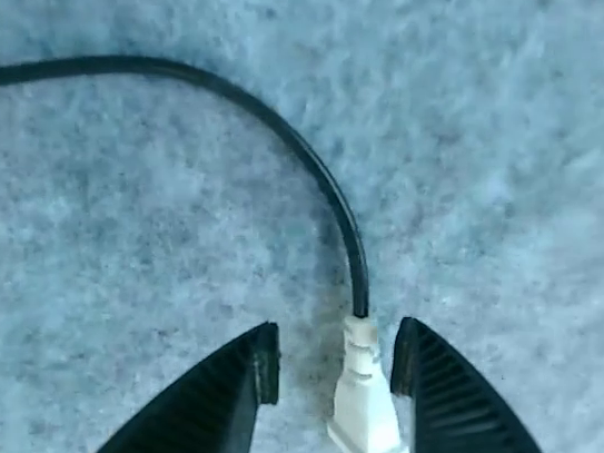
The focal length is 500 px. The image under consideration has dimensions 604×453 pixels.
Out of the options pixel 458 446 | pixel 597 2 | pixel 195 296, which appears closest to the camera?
pixel 458 446

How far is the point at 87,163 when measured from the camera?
0.12 metres

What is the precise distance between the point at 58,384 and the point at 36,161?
6.2 cm

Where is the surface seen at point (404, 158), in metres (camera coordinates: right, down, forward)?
(0.024, -0.016, 0.118)

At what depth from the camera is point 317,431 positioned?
0.15 metres

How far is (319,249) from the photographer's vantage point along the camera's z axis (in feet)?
0.41

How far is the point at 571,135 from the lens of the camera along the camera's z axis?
0.386ft

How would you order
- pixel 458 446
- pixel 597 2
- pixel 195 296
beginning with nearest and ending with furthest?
pixel 458 446
pixel 597 2
pixel 195 296

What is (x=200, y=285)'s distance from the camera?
0.421ft

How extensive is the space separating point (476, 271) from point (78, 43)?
0.11 metres

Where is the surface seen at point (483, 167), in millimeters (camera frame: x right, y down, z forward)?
(43, -14, 119)

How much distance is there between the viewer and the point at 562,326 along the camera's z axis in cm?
13.8

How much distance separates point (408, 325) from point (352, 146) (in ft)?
0.14

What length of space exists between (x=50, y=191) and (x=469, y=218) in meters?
0.10

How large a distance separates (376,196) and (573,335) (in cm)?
7.2

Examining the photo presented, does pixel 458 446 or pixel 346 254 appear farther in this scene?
pixel 346 254

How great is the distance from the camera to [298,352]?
13.8 centimetres

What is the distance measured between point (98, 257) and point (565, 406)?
140 millimetres

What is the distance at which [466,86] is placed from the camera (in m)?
0.11

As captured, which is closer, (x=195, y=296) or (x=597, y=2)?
(x=597, y=2)

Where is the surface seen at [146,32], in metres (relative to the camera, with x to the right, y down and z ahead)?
(-0.032, -0.040, 0.106)

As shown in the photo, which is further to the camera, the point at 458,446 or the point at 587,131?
the point at 587,131

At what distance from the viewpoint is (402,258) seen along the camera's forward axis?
12.8 cm
